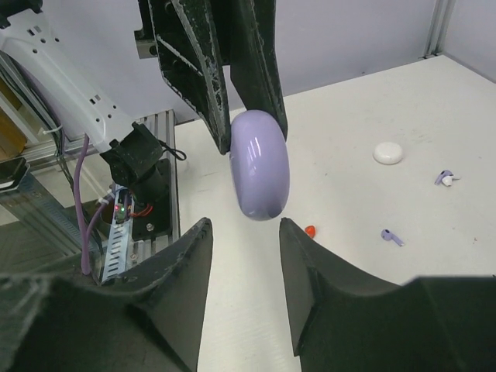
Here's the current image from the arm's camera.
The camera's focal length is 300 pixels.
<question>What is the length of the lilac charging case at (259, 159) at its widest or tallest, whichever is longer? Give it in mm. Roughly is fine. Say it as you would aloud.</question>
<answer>forty-eight millimetres</answer>
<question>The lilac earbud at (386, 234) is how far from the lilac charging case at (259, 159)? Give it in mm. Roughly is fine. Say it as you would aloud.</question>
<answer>three hundred seventy-two millimetres</answer>
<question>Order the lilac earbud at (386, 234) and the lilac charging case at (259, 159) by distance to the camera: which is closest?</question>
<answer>the lilac charging case</answer>
